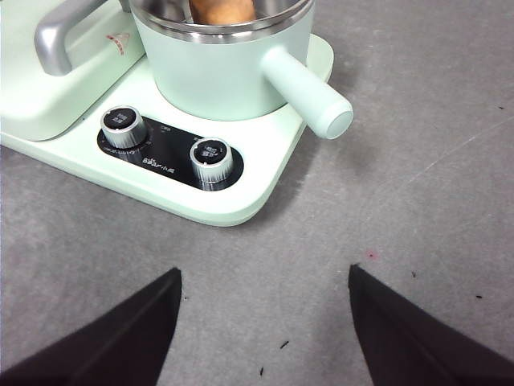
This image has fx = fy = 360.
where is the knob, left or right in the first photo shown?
Left

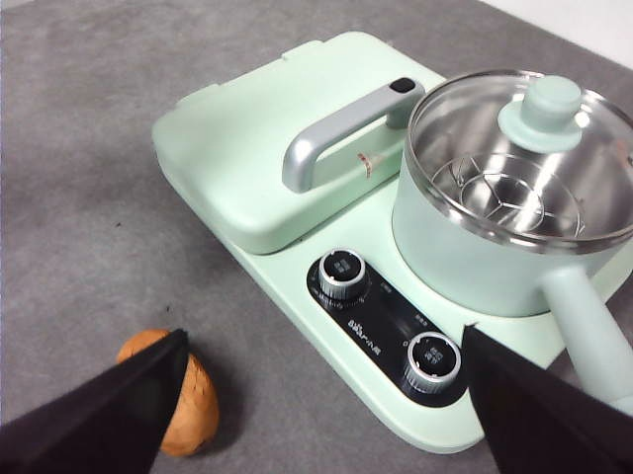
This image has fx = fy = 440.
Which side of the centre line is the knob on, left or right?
Right

